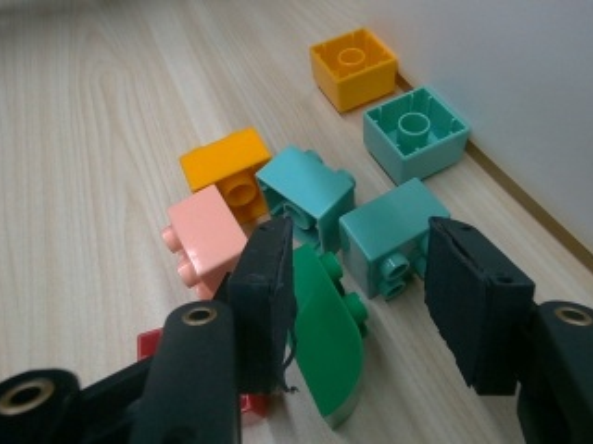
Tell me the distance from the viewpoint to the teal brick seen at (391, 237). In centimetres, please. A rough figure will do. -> approx. 12 centimetres
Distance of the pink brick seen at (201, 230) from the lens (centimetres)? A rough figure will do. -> approx. 14 centimetres
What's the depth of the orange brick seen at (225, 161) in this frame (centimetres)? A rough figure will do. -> approx. 15 centimetres
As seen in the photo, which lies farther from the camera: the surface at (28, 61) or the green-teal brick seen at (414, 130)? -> the surface at (28, 61)
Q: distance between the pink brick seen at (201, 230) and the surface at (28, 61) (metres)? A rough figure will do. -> approx. 0.22 metres
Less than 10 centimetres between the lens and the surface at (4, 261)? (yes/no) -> no
